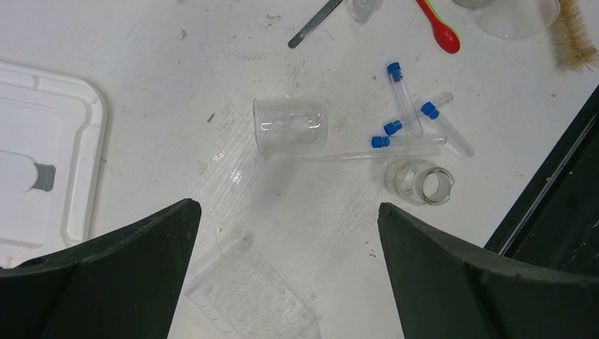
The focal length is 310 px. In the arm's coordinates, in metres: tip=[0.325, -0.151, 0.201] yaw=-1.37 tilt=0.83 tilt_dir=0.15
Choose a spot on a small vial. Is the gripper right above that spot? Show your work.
Small vial: at (419, 181)
Spot straight below the gripper: (284, 178)
Error right in the image ≈ 0.118 m
Error up in the image ≈ 0.004 m
Image right, in the arm's axes = (cos(yaw), sin(yaw)) = (cos(-1.37), sin(-1.37)) = (0.199, -0.980)
Image up, in the arm's axes = (-sin(yaw), cos(yaw)) = (0.980, 0.199)
Move = error right * image right + error up * image up = 0.118 * (0.199, -0.980) + 0.004 * (0.980, 0.199) = (0.027, -0.115) m
New position = tip + move = (0.325, -0.151) + (0.027, -0.115) = (0.352, -0.266) m
Length of the move = sqrt(0.027^2 + (-0.115)^2) = 0.118 m
Lined up (within 0.02 m)? 0.118 >= 0.02, so no
